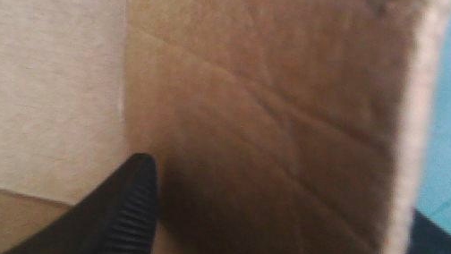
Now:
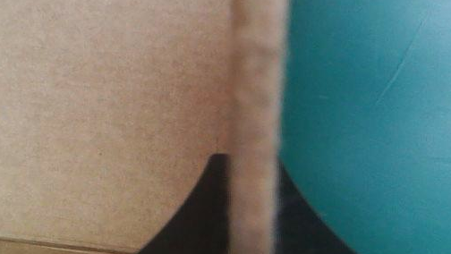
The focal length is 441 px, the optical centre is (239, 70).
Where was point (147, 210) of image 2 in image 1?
out of view
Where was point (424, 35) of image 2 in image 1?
out of view
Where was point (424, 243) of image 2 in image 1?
out of view
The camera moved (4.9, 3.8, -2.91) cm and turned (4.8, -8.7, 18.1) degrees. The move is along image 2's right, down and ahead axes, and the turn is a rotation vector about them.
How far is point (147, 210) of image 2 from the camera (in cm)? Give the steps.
In image 1: out of view, so can't triangulate
Estimated depth ≈ 20.3 cm
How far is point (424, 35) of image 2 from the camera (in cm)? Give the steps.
In image 1: out of view, so can't triangulate
Estimated depth ≈ 17.2 cm
